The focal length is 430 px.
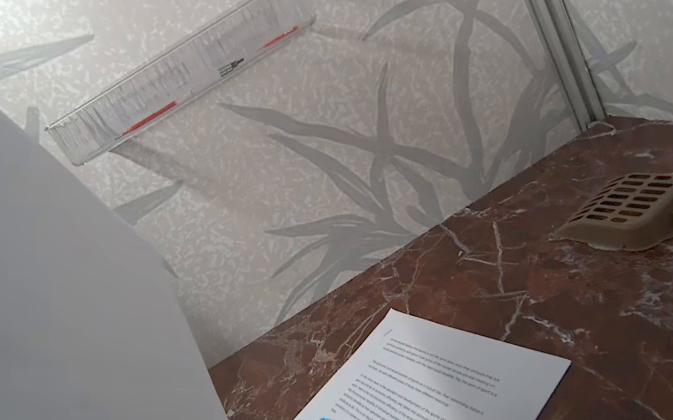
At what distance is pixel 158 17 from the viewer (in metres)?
0.600

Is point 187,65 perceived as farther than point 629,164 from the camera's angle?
Yes

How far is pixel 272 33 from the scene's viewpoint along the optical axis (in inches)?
24.22

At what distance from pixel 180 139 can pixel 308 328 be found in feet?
1.065

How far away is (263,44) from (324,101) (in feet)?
0.393

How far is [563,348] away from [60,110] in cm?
68.3

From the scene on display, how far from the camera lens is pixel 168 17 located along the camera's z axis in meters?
0.601

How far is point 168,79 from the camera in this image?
61.4cm

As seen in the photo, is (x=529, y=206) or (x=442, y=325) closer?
(x=442, y=325)

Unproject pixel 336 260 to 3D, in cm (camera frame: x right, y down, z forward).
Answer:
(-0.3, 7.8, 72.2)

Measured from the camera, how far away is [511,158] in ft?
2.354

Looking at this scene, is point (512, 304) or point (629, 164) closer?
point (512, 304)

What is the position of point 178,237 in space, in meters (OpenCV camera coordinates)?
(-0.256, 0.040, 0.680)

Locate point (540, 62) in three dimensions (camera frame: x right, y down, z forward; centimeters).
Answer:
(30.7, -21.0, 68.4)

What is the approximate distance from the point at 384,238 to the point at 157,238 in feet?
1.205

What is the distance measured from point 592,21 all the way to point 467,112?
0.189m

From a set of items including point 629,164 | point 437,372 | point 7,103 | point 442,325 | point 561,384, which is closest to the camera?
point 561,384

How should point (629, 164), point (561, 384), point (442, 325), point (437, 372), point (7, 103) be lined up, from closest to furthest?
point (561, 384) → point (437, 372) → point (442, 325) → point (629, 164) → point (7, 103)

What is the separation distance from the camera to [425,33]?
654 millimetres

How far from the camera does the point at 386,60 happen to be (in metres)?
0.656

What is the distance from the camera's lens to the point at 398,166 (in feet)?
2.288

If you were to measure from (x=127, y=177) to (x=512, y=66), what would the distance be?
24.05 inches

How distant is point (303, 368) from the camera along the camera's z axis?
20.92 inches
